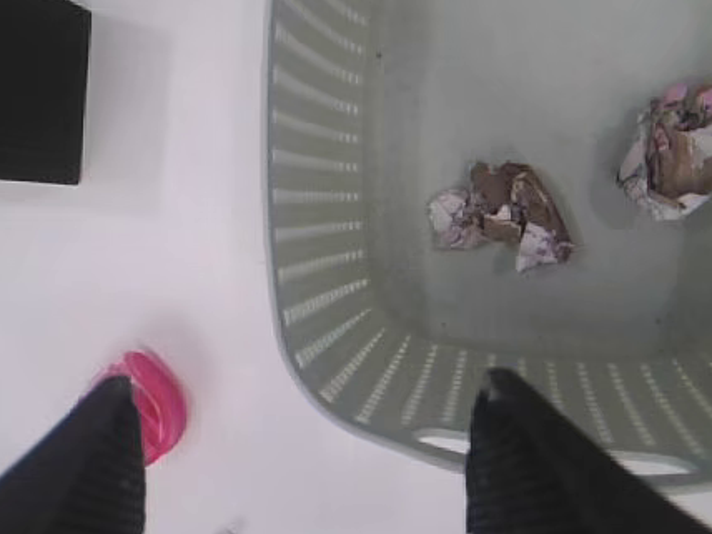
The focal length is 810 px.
- Between the spot at pixel (386, 446) and the spot at pixel (644, 411), which is at greater depth? Format: JSON
- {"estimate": "spot at pixel (644, 411)"}
- In this picture, how far from the camera is the spot at pixel (343, 346)? Report lengths in m. Format: JSON
- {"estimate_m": 0.258}
- Compute the depth of the spot at pixel (578, 451) in camera coordinates. Report lengths in m. Format: JSON
- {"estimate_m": 0.095}
- Is the spot at pixel (107, 45) more than 0.4 metres from where the picture was taken? Format: JSON
- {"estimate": false}
- Compute the depth of the spot at pixel (636, 59) in camera coordinates. Report lengths in m. Format: JSON
- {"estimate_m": 0.289}
- Estimate how far from the lens the spot at pixel (538, 115) is. Report lengths in m. Format: JSON
- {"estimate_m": 0.296}
